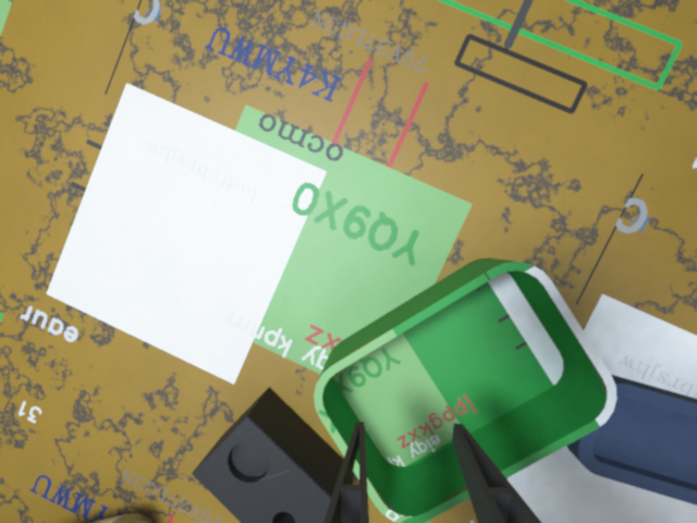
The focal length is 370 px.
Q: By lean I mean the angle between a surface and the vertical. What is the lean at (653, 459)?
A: 90°
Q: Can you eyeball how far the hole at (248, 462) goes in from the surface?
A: 0.5 cm
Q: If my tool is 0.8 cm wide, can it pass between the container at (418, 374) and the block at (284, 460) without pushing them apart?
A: yes
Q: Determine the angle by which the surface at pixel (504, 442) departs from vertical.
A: 0°
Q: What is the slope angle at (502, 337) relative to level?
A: 0°
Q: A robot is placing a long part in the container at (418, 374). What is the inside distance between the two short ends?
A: 11.3 cm
